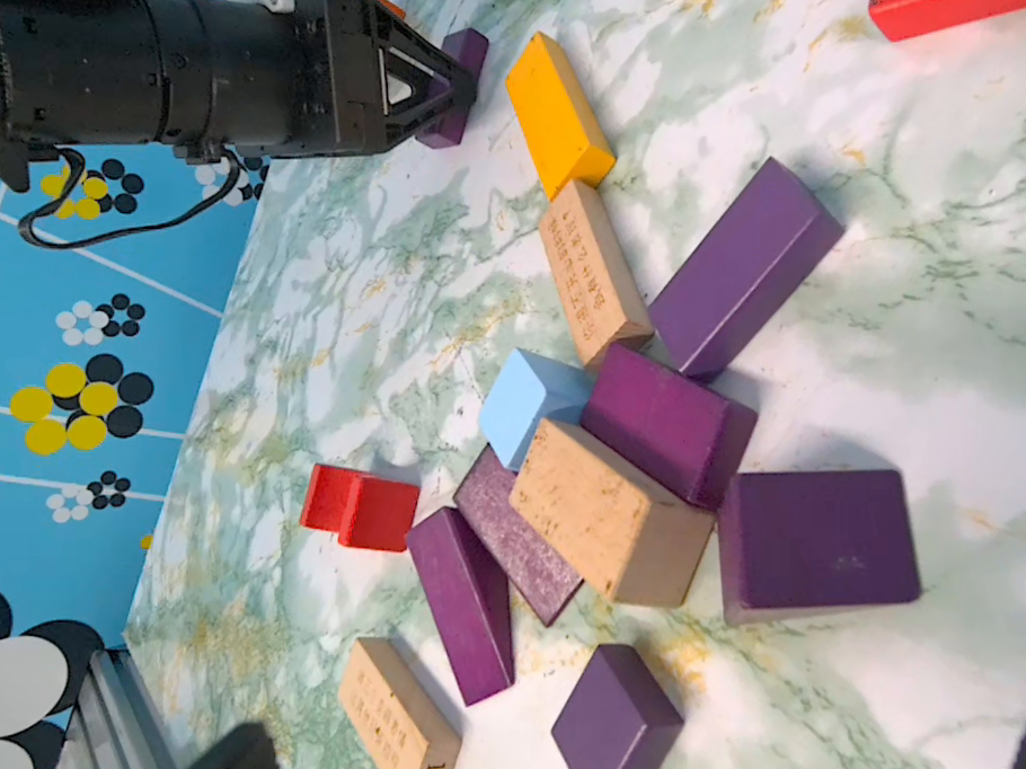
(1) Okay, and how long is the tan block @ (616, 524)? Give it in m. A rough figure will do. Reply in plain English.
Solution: Lengthwise, the tan block @ (616, 524) comes in at around 0.06 metres.
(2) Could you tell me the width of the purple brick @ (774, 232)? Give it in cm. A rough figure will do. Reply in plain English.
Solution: The estimated width of the purple brick @ (774, 232) is 3 centimetres.
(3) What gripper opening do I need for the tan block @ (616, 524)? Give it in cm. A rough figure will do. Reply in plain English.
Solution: Edge to edge, the tan block @ (616, 524) spans 3 centimetres.
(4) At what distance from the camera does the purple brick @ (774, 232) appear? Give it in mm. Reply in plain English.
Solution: Looking through the camera, the purple brick @ (774, 232) is about 213 millimetres away.
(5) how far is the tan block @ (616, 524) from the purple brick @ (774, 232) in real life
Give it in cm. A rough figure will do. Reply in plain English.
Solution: Measured in 3D, the distance from the purple brick @ (774, 232) to the tan block @ (616, 524) is 9 centimetres.
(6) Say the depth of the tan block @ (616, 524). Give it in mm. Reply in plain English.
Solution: The estimated depth of the tan block @ (616, 524) from the camera is 205 millimetres.
